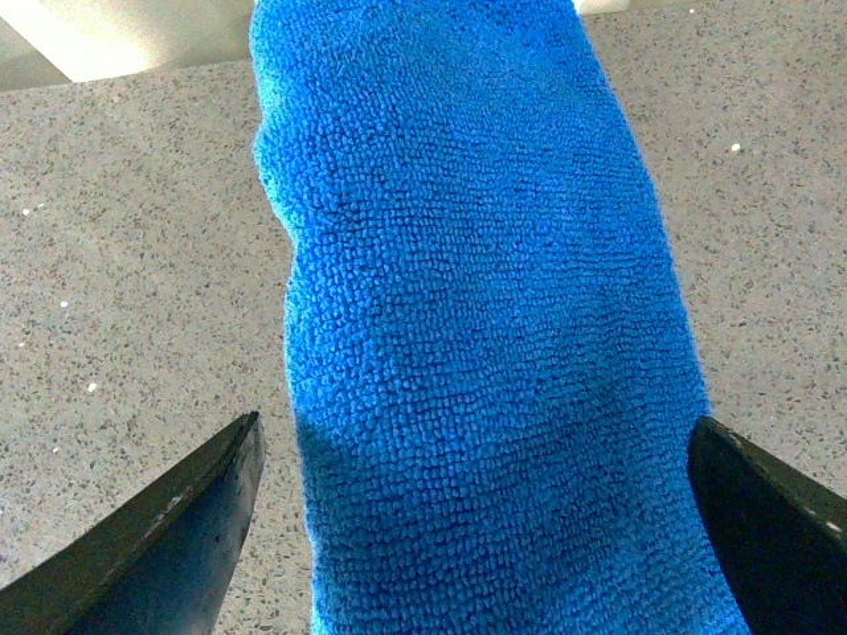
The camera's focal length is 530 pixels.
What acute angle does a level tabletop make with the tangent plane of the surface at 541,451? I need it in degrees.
36°.
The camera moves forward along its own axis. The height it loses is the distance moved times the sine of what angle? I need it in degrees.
71°.
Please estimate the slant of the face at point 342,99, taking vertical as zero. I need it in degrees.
71°.
